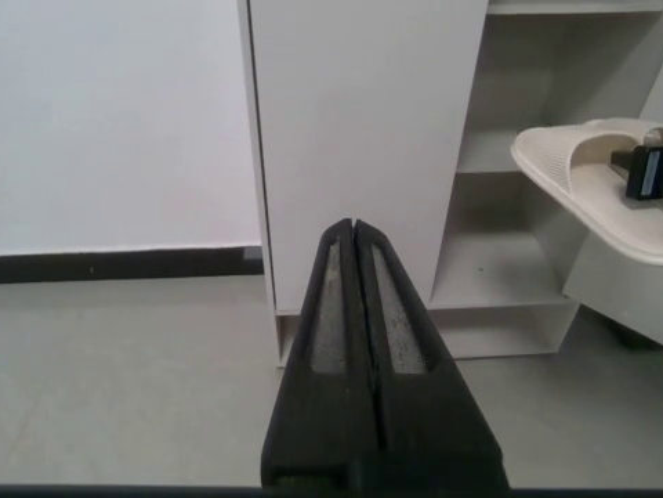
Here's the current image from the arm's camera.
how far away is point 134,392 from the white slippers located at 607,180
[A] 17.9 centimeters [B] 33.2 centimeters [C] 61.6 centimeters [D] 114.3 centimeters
C
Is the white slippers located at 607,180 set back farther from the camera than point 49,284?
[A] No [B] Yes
A
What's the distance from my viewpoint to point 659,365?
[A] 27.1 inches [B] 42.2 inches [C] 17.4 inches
A
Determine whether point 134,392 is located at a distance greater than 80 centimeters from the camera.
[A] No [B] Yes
A
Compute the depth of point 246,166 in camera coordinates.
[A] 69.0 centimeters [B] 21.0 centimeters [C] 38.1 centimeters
A
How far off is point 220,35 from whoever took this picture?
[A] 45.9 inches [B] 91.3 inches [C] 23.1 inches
C
